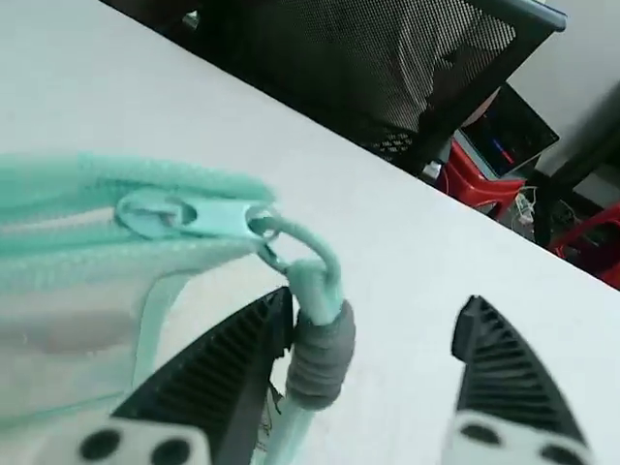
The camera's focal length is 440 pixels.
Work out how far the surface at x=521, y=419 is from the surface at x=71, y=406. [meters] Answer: 0.248m
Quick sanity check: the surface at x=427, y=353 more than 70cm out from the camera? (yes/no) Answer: no
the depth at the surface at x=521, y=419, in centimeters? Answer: 8.1cm
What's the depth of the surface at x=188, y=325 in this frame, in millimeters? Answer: 292mm
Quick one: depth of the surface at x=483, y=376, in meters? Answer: 0.094m
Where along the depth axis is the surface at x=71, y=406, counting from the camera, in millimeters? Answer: 244mm
